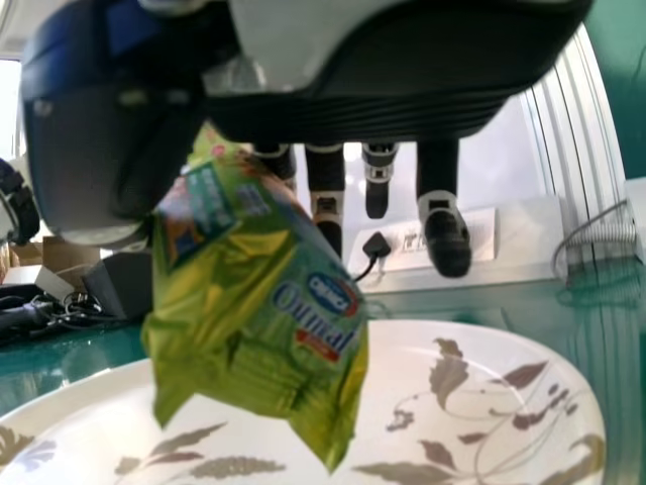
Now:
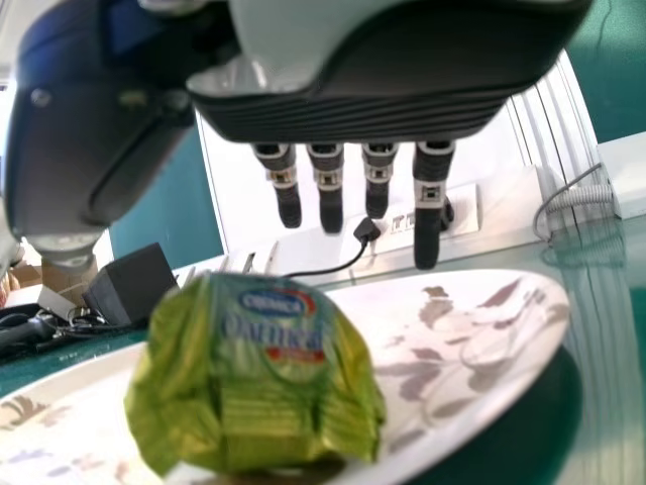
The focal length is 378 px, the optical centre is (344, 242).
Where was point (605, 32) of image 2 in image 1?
[643, 65]
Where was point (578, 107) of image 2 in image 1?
[609, 138]
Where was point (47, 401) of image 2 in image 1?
[30, 433]
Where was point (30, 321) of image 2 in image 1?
[25, 307]
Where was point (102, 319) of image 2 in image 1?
[99, 307]
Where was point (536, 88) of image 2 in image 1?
[567, 113]
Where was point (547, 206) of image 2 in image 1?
[568, 242]
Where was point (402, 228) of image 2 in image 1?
[414, 248]
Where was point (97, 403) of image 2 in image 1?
[80, 446]
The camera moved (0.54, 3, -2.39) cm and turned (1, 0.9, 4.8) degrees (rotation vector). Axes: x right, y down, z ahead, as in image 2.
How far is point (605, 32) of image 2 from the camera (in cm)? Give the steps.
Match in image 1: (643, 65)
Lens distortion: too large to triangulate
Depth ~ 42.7 cm
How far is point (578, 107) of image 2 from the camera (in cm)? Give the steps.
Match in image 1: (609, 138)
Lens distortion: too large to triangulate
Depth ~ 47.2 cm
